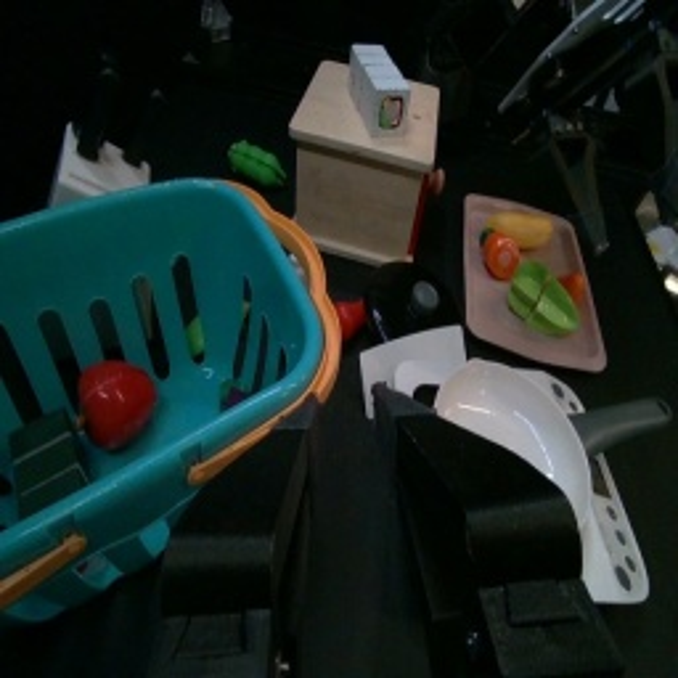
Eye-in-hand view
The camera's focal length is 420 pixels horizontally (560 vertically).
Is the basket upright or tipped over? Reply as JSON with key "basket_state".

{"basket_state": "upright"}

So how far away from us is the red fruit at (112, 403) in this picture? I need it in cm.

31.7

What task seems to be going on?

Sorting or picking up toy food

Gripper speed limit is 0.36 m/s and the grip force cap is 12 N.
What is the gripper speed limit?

0.36 m/s

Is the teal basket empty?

No, there are items inside the basket.

